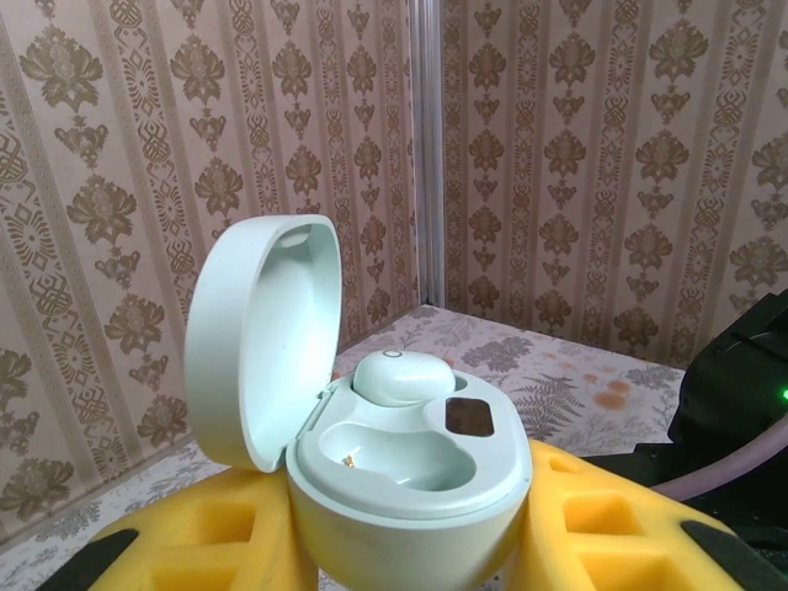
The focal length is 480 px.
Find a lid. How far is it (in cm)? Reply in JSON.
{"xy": [266, 302], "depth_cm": 9.0}
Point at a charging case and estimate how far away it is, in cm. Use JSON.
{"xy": [409, 493], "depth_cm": 6.4}
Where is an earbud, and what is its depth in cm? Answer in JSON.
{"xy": [392, 378], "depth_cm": 9.3}
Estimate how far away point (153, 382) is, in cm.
59.0
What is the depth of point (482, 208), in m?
0.887
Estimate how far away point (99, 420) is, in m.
0.548
